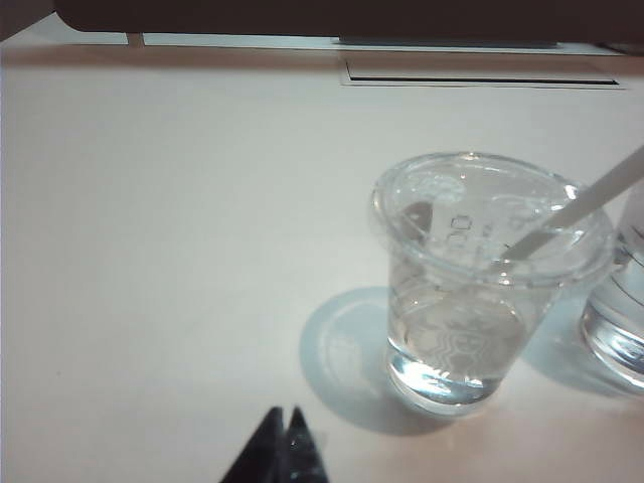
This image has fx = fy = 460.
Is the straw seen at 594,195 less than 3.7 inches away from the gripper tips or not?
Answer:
no
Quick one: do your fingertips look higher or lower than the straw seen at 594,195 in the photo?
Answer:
lower
